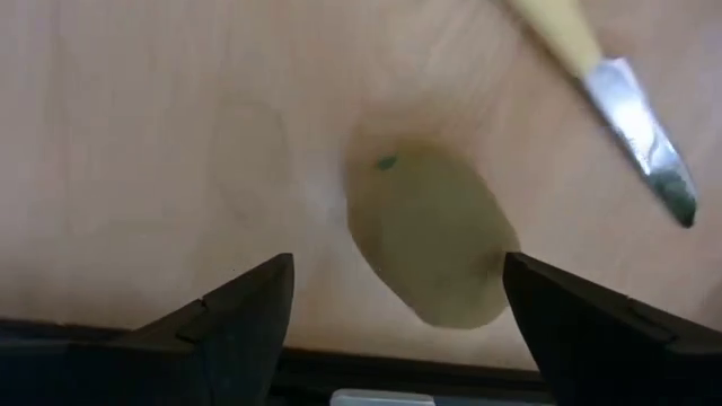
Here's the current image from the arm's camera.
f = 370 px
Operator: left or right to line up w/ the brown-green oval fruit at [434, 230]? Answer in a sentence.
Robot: With the gripper as reference, the brown-green oval fruit at [434, 230] sits to the right.
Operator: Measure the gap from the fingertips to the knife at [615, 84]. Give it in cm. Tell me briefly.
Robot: The knife at [615, 84] sits 10.9 cm from the gripper's fingertips.
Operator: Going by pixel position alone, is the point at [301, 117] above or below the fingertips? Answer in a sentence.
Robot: In the image, the point at [301, 117] is above the fingertips.
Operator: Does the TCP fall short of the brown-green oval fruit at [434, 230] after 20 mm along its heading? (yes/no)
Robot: no
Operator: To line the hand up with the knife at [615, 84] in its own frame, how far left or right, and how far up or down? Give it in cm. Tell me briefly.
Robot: You'd move 8.4 cm right and 5.1 cm up.
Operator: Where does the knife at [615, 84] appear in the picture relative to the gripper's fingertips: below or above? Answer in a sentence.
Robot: In the picture, the knife at [615, 84] is above the gripper's fingertips.
